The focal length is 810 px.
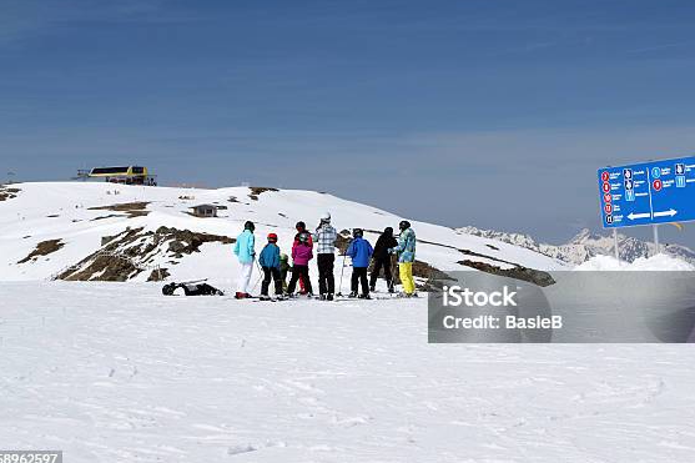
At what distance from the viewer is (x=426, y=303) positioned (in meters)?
19.8

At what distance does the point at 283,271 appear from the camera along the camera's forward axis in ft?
71.7

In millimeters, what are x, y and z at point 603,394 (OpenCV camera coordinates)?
(2774, 1773, 8794)

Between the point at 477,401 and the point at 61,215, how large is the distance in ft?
247

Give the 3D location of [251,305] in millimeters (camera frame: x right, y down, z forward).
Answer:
(-2339, 1792, 19839)

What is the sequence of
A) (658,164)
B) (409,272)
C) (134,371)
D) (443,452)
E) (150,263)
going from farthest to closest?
(150,263), (658,164), (409,272), (134,371), (443,452)

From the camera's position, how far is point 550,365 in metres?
10.9

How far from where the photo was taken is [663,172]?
91.4ft

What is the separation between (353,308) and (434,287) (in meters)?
7.78

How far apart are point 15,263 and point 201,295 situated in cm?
3306

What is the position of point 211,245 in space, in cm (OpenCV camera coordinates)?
(-698, 70, 4184)

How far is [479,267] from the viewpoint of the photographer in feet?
158

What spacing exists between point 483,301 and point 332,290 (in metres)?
8.35

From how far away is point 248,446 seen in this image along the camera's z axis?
6709mm

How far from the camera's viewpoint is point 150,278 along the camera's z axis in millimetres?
36880

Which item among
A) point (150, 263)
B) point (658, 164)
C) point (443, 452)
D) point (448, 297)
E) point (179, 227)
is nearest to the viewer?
point (443, 452)

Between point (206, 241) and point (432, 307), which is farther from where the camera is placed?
point (206, 241)

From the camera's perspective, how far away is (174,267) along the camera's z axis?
123 ft

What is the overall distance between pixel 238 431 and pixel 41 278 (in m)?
40.9

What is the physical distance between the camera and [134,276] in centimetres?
3871

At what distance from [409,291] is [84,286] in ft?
35.7

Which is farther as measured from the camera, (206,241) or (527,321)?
(206,241)
